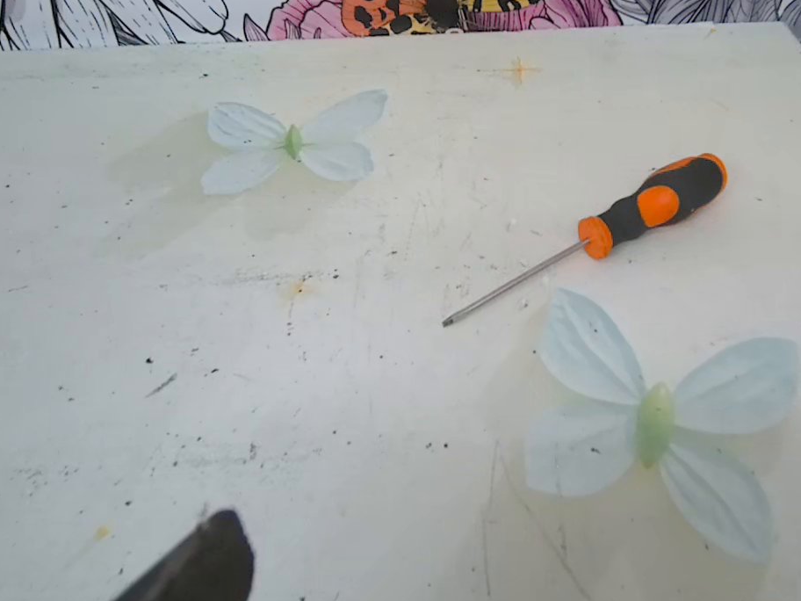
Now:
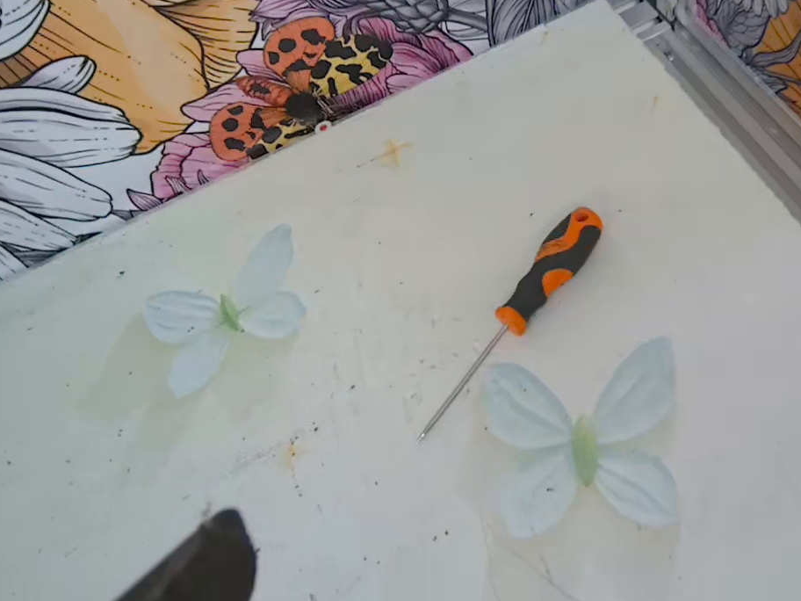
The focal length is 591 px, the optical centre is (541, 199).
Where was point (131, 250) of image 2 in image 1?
[223, 62]
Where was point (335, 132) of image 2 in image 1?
[465, 39]
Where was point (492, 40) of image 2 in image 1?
[651, 22]
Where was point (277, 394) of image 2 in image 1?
[308, 228]
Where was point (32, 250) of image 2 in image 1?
[133, 36]
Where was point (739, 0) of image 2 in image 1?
out of view
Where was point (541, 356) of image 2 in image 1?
[624, 300]
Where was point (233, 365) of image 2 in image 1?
[274, 187]
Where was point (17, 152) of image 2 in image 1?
out of view
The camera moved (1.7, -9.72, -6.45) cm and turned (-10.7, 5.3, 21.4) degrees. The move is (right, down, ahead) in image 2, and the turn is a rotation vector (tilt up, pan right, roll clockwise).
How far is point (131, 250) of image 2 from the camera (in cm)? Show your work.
In image 1: (223, 62)
Lens distortion: small, but non-square pixels can throw off triangulation
Depth by eye ≈ 41.7 cm
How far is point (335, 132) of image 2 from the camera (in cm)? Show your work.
In image 1: (465, 39)
Lens distortion: small, but non-square pixels can throw off triangulation
Depth by eye ≈ 44.4 cm
